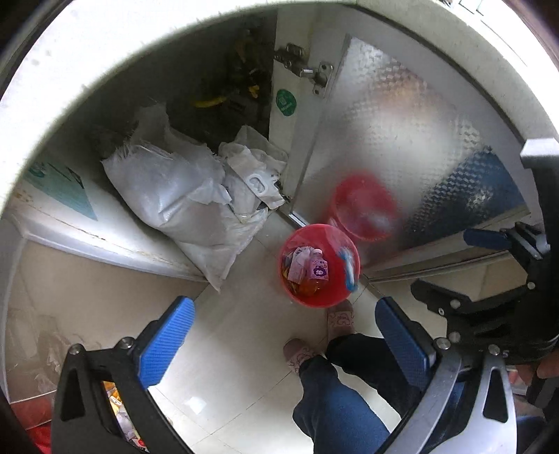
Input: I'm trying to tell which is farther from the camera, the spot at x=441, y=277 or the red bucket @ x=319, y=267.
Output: the red bucket @ x=319, y=267
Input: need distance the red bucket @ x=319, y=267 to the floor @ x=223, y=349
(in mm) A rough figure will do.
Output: 452 mm
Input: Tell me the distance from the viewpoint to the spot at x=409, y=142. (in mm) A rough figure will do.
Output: 234 mm
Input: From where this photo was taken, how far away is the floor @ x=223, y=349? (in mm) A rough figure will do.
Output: 671 mm
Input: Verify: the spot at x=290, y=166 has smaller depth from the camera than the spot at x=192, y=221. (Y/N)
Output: N
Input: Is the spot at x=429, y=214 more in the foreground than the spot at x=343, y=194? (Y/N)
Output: Y
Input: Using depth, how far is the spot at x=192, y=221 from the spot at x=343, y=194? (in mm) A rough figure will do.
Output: 338 mm
